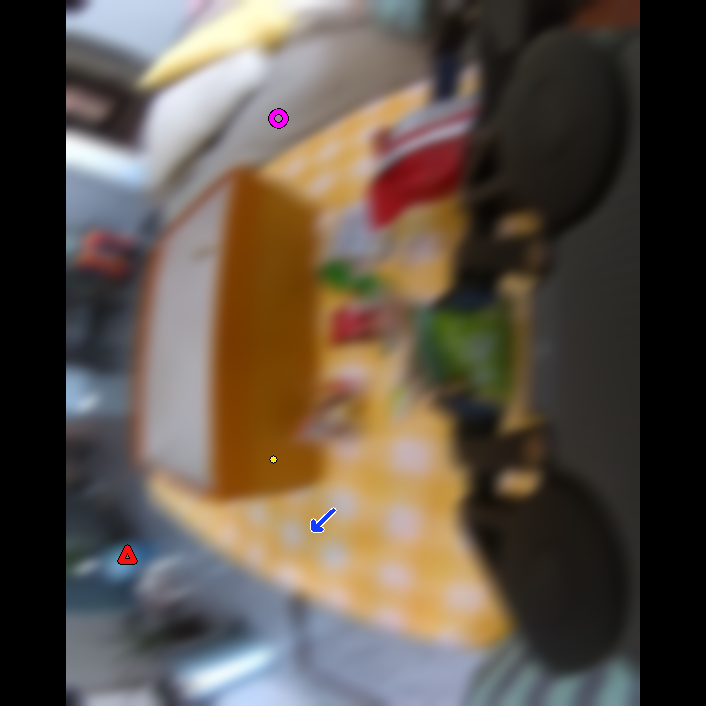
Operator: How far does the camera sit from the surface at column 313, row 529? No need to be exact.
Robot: The depth is 286 mm.
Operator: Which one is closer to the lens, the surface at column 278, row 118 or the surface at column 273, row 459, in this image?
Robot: the surface at column 273, row 459
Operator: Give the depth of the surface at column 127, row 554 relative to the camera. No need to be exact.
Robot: 1453 mm, roughly.
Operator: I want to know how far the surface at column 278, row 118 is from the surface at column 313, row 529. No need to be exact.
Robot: It's about 671 mm.
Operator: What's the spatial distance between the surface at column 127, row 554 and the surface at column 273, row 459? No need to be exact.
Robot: That's roughly 2294 mm.
